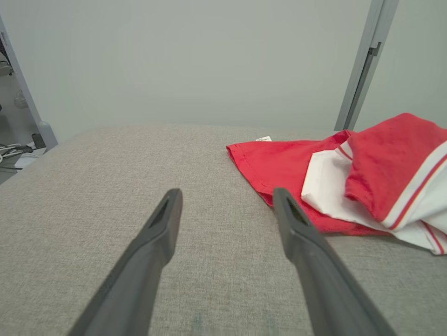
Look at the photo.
[request] Which one is deeper in the image, the surface at [63, 218] or the surface at [224, 244]?
[reply] surface at [63, 218]
[request] Which one is more in the foreground, the garment at [373, 181] or the surface at [169, 154]?
[reply] garment at [373, 181]
[request] What's the range from the camera to the surface at [437, 94], in inches? Roughly is fine. Digits only.
[reply] 25
[request] Work out how far the surface at [361, 77] is from the camera's viewpoint. Use inches. Roughly is fine. Digits only.
[reply] 26
